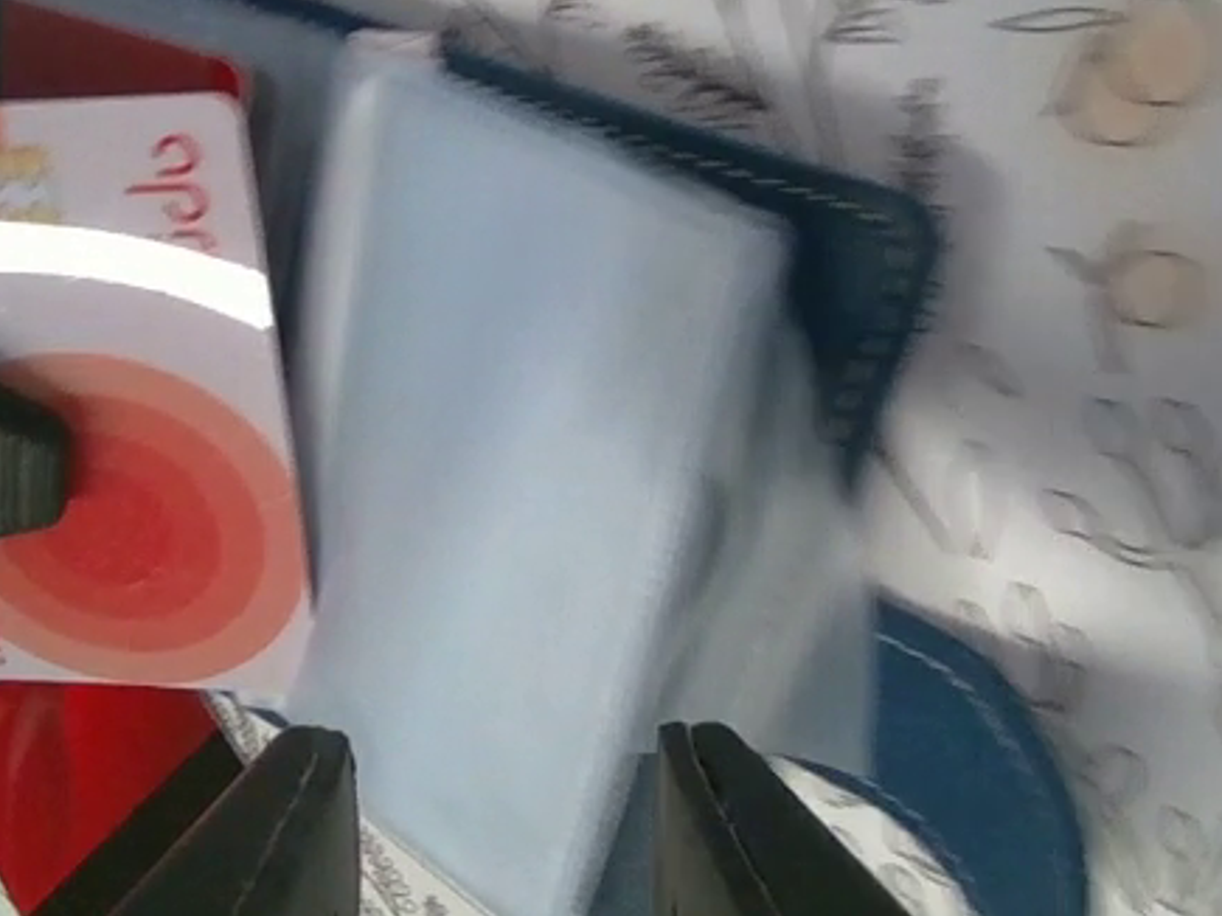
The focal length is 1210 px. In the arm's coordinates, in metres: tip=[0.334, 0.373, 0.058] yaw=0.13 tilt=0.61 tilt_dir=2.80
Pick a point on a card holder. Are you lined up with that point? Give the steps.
Card holder: pixel (959, 776)
Where the gripper would land if lowered straight down: (715, 628)
Offset right in the image ≈ 0.023 m
Offset up in the image ≈ -0.015 m
Image right, in the arm's axes = (cos(yaw), sin(yaw)) = (cos(0.13), sin(0.13)) = (0.992, 0.130)
Image up, in the arm's axes = (-sin(yaw), cos(yaw)) = (-0.130, 0.992)
Move = offset right × image right + offset up × image up = 0.023 × (0.992, 0.130) + (-0.015) × (-0.130, 0.992) = (0.025, -0.012) m
Goal = tip + move = (0.334, 0.373) + (0.025, -0.012) = (0.359, 0.361) m
Length of the move = √(0.025² + (-0.012)²) = 0.028 m
Lined up (within 0.02 m)? 0.028 ≥ 0.02, so no
